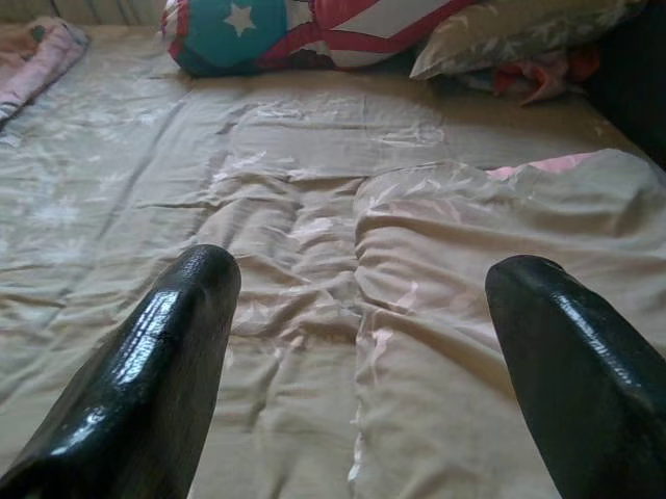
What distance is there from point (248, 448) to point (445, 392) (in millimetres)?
206

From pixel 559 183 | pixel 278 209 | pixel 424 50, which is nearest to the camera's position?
pixel 559 183

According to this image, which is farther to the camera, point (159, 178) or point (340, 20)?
point (340, 20)

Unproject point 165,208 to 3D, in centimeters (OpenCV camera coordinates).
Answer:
(-28.2, -6.7, 68.9)

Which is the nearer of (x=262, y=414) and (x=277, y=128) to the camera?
(x=262, y=414)

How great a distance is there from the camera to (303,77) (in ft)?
3.40

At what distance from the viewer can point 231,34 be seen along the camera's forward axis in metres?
0.98

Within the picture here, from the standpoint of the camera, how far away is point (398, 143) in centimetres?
82.0

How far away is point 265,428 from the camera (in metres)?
0.42

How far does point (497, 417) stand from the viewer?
0.32m

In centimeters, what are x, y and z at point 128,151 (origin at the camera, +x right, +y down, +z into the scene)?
(-40.9, -19.3, 81.8)

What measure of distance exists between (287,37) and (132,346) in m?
1.07

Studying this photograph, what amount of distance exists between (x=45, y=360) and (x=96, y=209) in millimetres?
290

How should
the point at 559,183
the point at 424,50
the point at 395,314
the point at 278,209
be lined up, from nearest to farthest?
the point at 395,314, the point at 559,183, the point at 278,209, the point at 424,50

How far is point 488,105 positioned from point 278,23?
521mm

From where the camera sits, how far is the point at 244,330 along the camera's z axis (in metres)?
0.51

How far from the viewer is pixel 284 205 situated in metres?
0.69

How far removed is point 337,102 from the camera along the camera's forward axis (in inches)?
37.12

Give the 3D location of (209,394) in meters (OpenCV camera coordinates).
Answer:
(-0.026, 0.030, 0.085)

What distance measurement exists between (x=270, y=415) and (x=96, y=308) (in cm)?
28.0

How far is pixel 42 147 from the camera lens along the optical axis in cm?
82.8

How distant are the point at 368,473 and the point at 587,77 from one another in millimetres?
993

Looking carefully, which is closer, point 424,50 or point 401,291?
point 401,291
